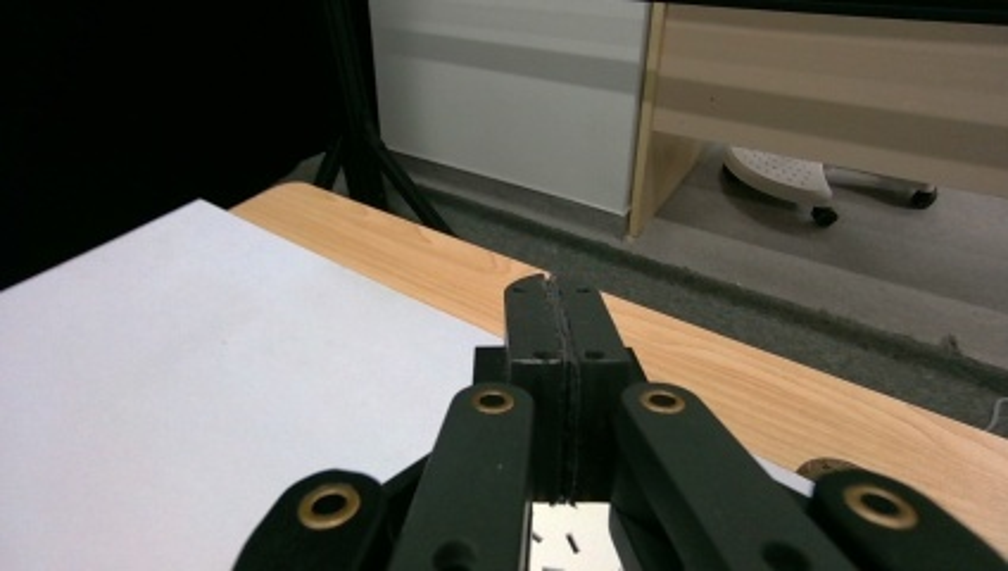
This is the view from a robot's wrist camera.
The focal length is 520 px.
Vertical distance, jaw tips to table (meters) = 0.158
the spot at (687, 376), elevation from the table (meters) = 0.000
